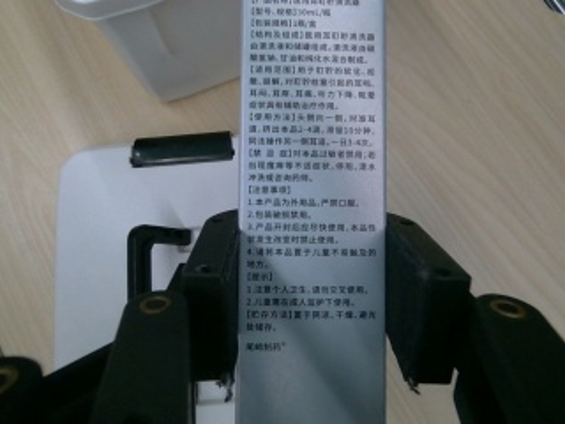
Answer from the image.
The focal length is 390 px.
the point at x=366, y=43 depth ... 7.8 centimetres
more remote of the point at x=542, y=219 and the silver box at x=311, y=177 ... The point at x=542, y=219
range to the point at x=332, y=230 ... 7.6 centimetres
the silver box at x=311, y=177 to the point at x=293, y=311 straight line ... 2.6 centimetres
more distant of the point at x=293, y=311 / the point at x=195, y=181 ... The point at x=195, y=181
